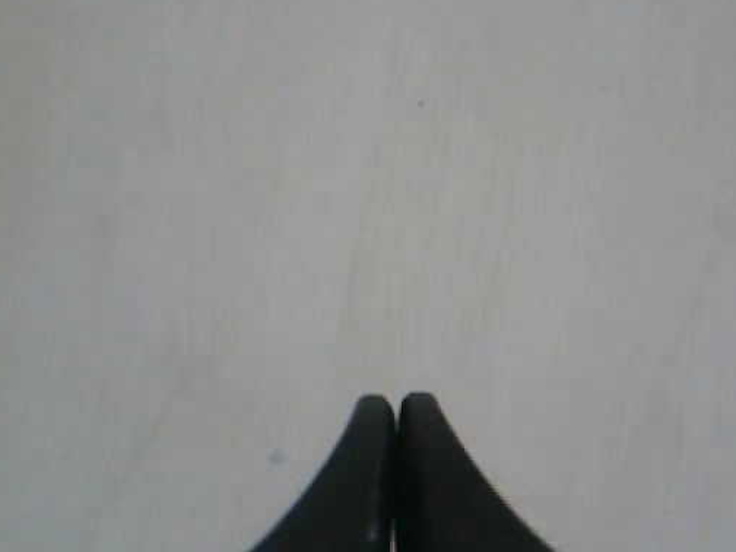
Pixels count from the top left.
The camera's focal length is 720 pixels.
Distance from point [83, 389] to point [253, 336]? (in millimeters) Leave out the unit.
43

Distance from point [37, 272] to point [351, 332]? (in millimeters) Leave out the unit.
81

Distance from point [237, 251] to point [275, 357]? (in millimeters) Leave out the unit.
30

distance camera point [37, 272]
(in millimeters) Leave out the unit.
183

Need depth of point [275, 357] from the camera. (in millimeters) Leave out the unit.
198

